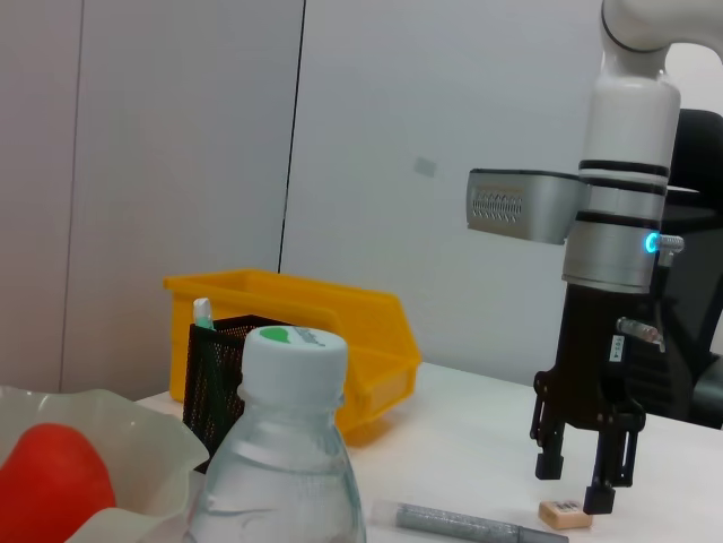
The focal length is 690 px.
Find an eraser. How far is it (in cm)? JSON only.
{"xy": [565, 516], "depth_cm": 48.5}
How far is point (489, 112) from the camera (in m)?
0.881
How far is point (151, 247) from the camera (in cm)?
71.9
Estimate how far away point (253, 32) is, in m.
0.840
